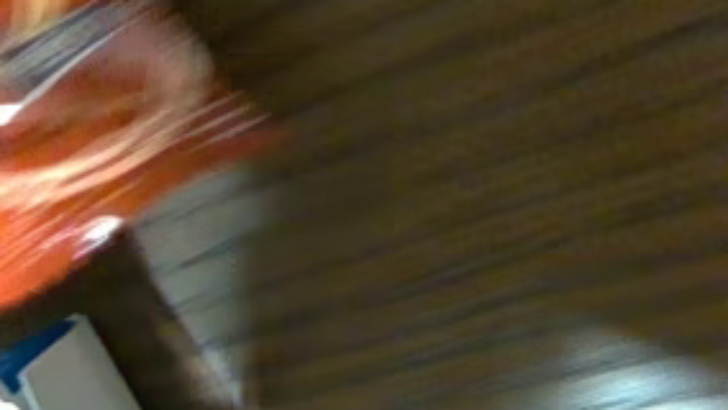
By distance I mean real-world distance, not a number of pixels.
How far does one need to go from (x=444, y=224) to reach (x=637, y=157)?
20mm

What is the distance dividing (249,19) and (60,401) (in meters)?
0.049

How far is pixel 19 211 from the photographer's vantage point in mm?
81

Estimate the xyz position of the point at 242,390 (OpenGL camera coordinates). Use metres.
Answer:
(-0.015, -0.023, -0.102)

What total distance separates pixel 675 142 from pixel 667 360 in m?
0.023

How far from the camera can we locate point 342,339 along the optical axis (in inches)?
3.83

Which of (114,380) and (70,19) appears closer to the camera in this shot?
(70,19)

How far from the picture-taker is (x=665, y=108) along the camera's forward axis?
0.275ft

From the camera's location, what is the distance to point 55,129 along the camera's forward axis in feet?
0.248

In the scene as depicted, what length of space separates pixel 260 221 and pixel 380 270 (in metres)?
0.015

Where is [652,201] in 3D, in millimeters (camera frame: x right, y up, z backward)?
(27, 0, -87)

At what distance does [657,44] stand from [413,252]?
0.031 metres

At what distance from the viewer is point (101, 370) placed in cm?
10.1

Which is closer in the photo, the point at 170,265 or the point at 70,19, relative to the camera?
the point at 70,19

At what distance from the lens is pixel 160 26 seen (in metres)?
0.079

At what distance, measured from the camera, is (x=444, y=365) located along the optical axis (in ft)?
0.315

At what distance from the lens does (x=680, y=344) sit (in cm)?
9.1

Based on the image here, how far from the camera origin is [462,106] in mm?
87

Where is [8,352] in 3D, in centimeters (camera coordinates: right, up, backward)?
(-4.7, -1.9, -10.3)

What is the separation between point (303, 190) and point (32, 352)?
1.57 inches
